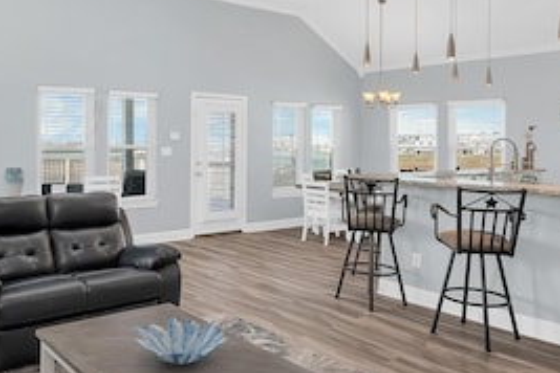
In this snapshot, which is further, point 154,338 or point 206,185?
point 206,185

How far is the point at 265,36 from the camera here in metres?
8.52

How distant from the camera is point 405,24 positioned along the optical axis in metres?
8.63

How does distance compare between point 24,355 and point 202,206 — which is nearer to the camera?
point 24,355

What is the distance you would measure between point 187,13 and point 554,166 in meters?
5.69

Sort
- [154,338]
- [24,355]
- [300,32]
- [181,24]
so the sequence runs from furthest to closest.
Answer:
1. [300,32]
2. [181,24]
3. [24,355]
4. [154,338]

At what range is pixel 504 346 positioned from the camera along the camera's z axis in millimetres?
4089

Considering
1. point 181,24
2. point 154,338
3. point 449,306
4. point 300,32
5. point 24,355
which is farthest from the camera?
point 300,32

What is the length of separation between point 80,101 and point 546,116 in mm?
6616

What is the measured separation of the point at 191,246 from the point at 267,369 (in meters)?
5.15

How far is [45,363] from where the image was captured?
2597mm

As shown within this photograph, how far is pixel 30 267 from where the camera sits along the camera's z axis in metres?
3.63

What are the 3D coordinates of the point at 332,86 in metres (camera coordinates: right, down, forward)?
(0.81, -1.72, 9.68)

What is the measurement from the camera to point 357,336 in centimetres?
416

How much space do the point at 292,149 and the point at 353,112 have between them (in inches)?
64.3

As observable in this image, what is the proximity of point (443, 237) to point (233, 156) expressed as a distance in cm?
457

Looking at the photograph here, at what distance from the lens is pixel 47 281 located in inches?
135

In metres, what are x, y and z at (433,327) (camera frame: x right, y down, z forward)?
(1.03, 0.98, 4.28)

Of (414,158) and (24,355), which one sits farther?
(414,158)

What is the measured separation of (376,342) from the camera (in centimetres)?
405

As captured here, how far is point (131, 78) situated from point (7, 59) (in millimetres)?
1615

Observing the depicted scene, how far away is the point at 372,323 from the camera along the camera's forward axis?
4.44 m

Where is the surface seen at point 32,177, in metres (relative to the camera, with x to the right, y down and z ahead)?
(-2.88, -0.11, 6.08)
